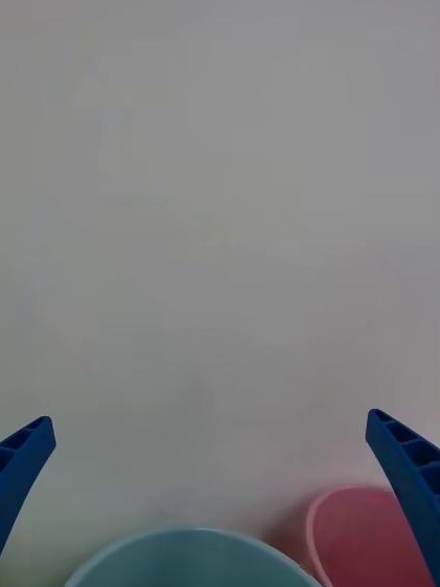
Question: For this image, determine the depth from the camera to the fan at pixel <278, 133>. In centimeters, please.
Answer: no fan in this image

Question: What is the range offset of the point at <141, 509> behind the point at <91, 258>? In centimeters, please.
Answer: 5.2 centimetres

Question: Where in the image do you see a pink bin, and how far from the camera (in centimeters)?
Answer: <369, 560>, 34.2 centimetres

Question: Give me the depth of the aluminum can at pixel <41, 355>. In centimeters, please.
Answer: no aluminum can in view

